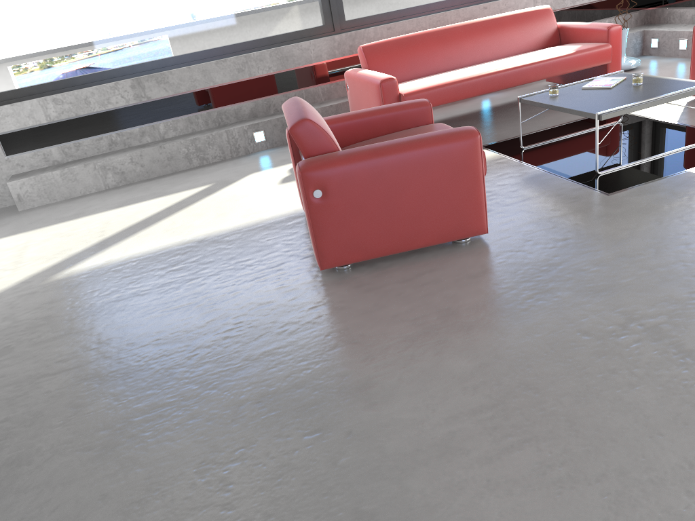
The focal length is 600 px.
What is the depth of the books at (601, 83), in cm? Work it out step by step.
Edge pixels: (581, 88), (625, 77)
Physical span ~ 36.2 cm
Span in the image = sqrt((625 - 581)**2 + (88 - 77)**2) = 45 px
Depth = focal length * physical span / span in the image = 600 * 36.2 / 45 = 482.7 cm
